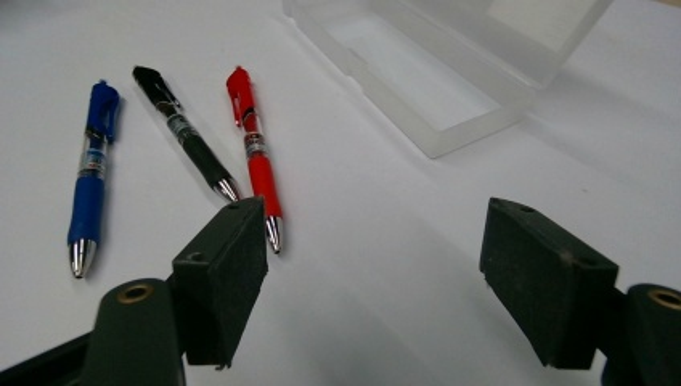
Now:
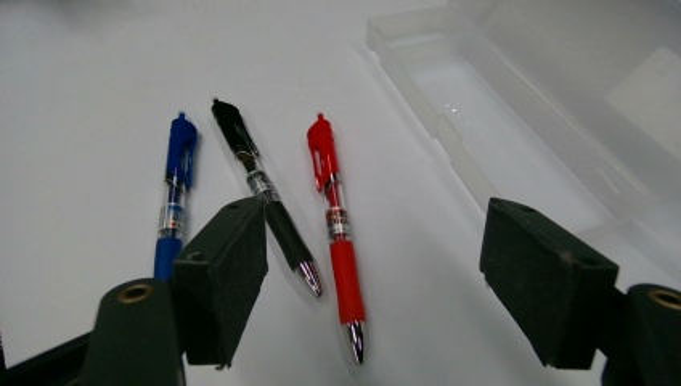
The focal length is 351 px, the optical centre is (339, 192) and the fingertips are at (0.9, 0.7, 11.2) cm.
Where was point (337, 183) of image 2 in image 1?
[255, 115]
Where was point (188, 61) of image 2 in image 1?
[110, 42]
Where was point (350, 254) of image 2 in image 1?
[268, 168]
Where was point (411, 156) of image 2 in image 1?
[327, 91]
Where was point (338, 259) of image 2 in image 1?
[255, 171]
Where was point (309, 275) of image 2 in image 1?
[228, 190]
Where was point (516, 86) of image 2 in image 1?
[420, 26]
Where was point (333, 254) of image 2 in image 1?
[250, 168]
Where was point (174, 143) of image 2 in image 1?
[95, 103]
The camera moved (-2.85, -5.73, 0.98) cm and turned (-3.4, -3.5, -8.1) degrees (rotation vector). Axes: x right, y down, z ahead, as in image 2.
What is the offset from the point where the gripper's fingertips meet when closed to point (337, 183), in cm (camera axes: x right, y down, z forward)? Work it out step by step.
Match in image 1: (255, 115)
Lens distortion: small
Corrected for the turn = (255, 115) rotated by (3.4, 3.5, 8.1) degrees = (289, 84)
Disparity in y = 84 - 183 = -99 px
Pixels from centre = 84 - 192 = -108 px
Depth = (focal length × move down - pixels from centre × move ahead) / disparity = (351 × (-5.73) - (-108) × 0.98) / (-99) = (-2011.23 - (-105.84)) / (-99) = -1905.39 / (-99) = 19.2 cm
Right of the camera = (x - centre x) × depth / focal length = (337 - 339) × 19.2 / 351 = -0.1 cm
Down from the camera = (y - centre y) × depth / focal length = (183 - 192) × 19.2 / 351 = -0.5 cm
Offset = (right, down, depth) - fingertips = (-0.1, -0.5, 19.2) - (0.9, 0.7, 11.2) = (-1.0, -1.2, 8.0) cm
Between the fingers? no
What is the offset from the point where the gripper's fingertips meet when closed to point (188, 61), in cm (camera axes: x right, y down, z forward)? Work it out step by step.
Match in image 1: (110, 42)
Lens distortion: small
Corrected for the turn = (110, 42) rotated by (3.4, 3.5, 8.1) degrees = (157, -7)
Disparity in y = -7 - 61 = -68 px
Pixels from centre = -7 - 192 = -199 px
Depth = (focal length × move down - pixels from centre × move ahead) / disparity = (351 × (-5.73) - (-199) × 0.98) / (-68) = (-2011.23 - (-195.02)) / (-68) = -1816.21 / (-68) = 26.7 cm
Right of the camera ≈ -11.7 cm
Down from the camera ≈ -10.1 cm
Offset = (right, down, depth) - fingertips = (-11.7, -10.1, 26.7) - (0.9, 0.7, 11.2) = (-12.6, -10.8, 15.5) cm
Between the fingers? no
